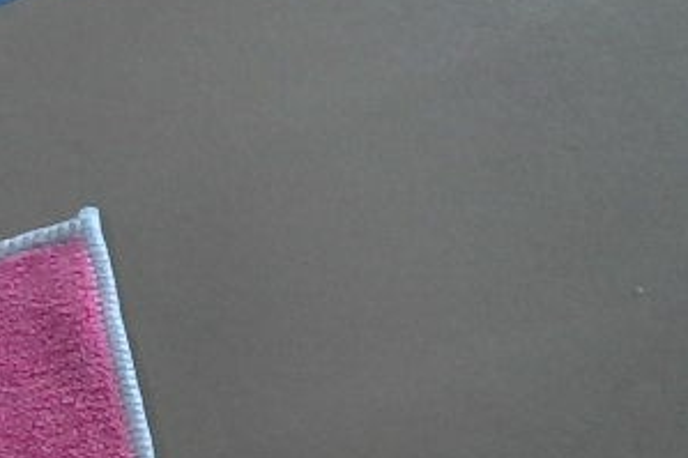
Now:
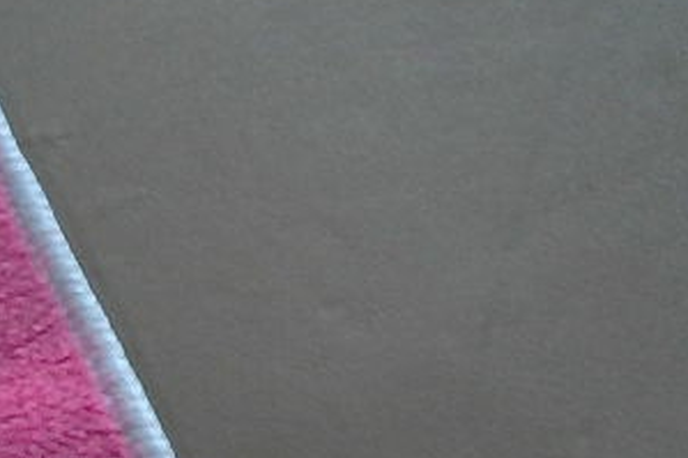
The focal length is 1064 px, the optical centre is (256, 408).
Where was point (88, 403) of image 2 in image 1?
out of view
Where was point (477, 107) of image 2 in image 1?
out of view
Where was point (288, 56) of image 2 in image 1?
out of view
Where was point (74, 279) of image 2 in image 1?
out of view
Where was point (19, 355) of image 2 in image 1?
out of view
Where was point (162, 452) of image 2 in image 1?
out of view
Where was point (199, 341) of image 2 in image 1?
out of view
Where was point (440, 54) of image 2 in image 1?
out of view
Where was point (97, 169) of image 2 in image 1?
out of view
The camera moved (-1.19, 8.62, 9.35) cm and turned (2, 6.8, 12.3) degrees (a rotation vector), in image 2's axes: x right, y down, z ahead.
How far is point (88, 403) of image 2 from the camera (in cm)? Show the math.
In image 1: out of view, so can't triangulate
Depth by eye ~ 17.8 cm
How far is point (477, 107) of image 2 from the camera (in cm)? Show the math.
In image 1: out of view, so can't triangulate
Depth by eye ~ 17.9 cm
